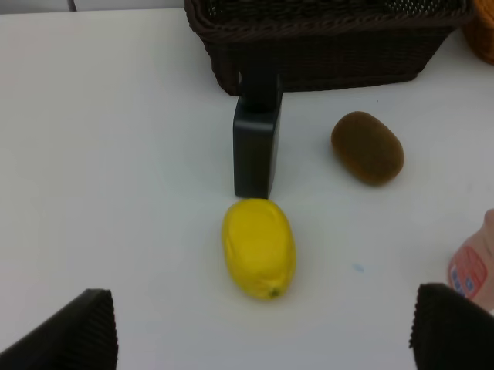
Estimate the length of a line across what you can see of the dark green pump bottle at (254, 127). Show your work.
Actual size ≈ 3.5 cm
Edge pixels: (233, 126), (279, 130)
Apparent size = sqrt((279 - 233)^2 + (130 - 126)^2) = 46 px
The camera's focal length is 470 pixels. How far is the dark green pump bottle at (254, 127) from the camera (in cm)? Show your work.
Depth = focal length * actual size / apparent size = 470 * 3.5 / 46 = 35.8 cm
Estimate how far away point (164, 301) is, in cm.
37.7
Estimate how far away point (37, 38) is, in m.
0.567
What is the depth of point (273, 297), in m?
0.366
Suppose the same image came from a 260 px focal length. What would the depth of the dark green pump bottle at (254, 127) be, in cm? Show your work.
Depth = focal length * actual size / apparent size = 260 * 3.5 / 46 = 19.8 cm
